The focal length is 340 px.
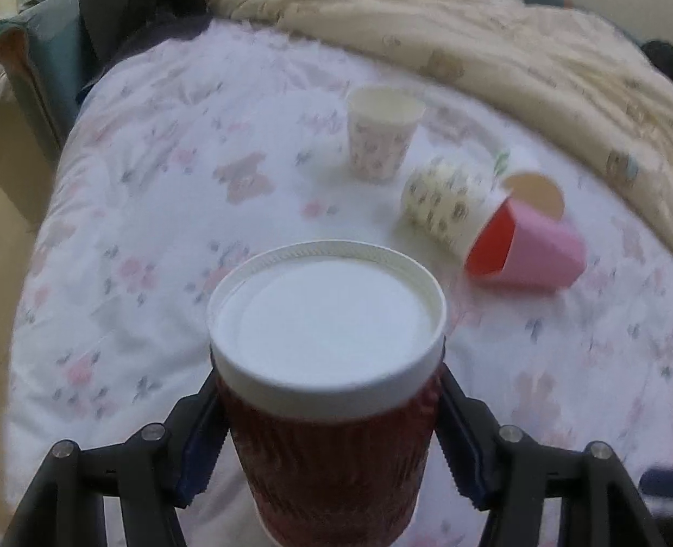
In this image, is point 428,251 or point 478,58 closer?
point 428,251

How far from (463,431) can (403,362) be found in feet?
0.120

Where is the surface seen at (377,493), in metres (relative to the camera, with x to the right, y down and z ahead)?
(0.012, 0.062, 0.080)

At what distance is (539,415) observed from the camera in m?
0.187

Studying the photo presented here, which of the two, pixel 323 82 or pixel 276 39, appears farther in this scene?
pixel 276 39

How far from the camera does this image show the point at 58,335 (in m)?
0.178

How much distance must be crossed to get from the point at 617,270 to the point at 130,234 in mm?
465

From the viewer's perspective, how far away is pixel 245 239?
253mm

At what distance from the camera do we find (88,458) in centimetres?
6.1

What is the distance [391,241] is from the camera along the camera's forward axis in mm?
264

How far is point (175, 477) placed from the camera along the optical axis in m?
0.061

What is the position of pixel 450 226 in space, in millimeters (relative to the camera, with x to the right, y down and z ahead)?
(82, -34, 231)

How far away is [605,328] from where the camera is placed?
0.227 meters

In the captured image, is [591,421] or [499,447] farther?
[591,421]

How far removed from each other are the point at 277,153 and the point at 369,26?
33.6 centimetres

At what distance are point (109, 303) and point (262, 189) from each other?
0.528ft

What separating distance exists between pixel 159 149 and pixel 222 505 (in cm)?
33.5

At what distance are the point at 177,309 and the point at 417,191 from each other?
0.641 ft

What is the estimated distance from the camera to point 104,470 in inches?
2.30

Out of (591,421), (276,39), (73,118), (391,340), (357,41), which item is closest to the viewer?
(391,340)

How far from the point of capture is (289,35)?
53.6 cm

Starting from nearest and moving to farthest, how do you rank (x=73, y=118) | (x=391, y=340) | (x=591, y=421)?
1. (x=391, y=340)
2. (x=591, y=421)
3. (x=73, y=118)

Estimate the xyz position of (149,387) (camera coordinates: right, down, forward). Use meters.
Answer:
(-0.120, 0.073, 0.182)
